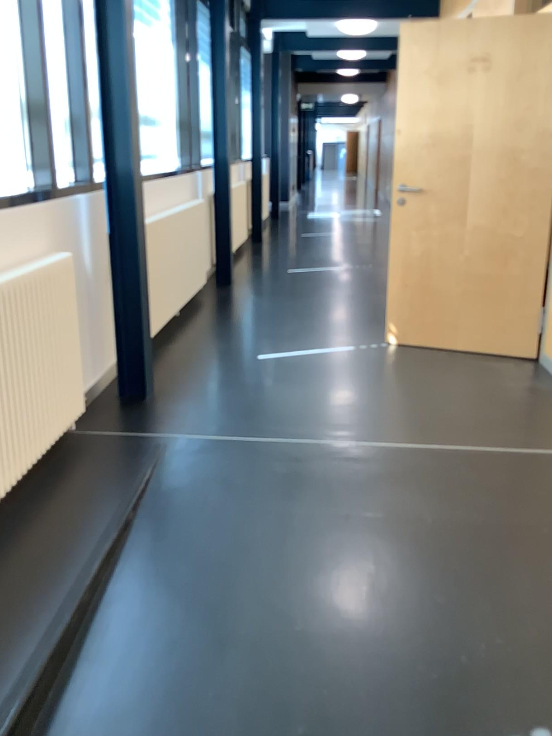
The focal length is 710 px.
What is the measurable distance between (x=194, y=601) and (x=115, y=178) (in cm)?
217

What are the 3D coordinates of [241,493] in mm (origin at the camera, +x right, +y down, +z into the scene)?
(-138, 501, 2851)

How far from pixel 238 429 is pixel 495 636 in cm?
162

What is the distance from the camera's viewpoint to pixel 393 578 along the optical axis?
2362 millimetres

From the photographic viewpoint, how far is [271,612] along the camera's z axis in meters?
2.22

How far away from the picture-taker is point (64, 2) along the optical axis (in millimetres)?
3484

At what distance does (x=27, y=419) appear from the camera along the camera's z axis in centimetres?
266

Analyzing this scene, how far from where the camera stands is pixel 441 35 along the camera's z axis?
419 cm

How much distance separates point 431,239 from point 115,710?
3492 mm

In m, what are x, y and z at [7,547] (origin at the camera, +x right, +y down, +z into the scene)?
(-0.89, 0.60, 2.37)

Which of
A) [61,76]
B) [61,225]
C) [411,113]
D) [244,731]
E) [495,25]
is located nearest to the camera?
[244,731]

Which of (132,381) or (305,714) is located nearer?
(305,714)

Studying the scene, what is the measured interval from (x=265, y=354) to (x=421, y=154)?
1.60 m

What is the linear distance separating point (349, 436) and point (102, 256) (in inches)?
62.2

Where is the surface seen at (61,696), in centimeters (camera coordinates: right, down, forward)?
(-56, 87, 190)

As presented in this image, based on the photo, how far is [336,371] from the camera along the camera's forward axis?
4.21 m

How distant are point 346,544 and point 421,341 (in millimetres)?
2477

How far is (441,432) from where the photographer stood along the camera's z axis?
3.38m

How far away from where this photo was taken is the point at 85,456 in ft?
10.1

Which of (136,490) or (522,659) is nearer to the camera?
(522,659)

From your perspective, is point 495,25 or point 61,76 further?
point 495,25

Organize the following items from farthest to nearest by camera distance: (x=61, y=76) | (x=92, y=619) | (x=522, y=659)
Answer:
1. (x=61, y=76)
2. (x=92, y=619)
3. (x=522, y=659)

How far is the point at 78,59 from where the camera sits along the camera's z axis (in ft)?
11.8
